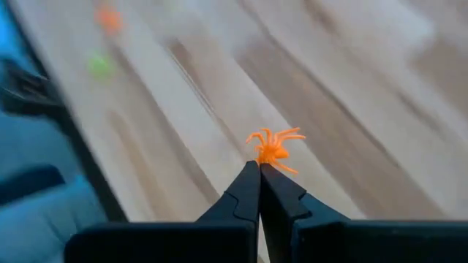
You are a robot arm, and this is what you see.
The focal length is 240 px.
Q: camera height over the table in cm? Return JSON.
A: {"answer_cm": 20.5}
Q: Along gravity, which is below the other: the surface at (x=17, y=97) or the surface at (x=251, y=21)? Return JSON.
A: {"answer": "surface at (x=251, y=21)"}
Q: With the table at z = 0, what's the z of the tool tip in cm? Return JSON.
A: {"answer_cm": 9.7}
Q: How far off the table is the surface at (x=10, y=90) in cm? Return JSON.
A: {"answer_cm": 5.4}
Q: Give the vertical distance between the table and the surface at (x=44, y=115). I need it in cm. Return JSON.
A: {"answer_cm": 2.2}
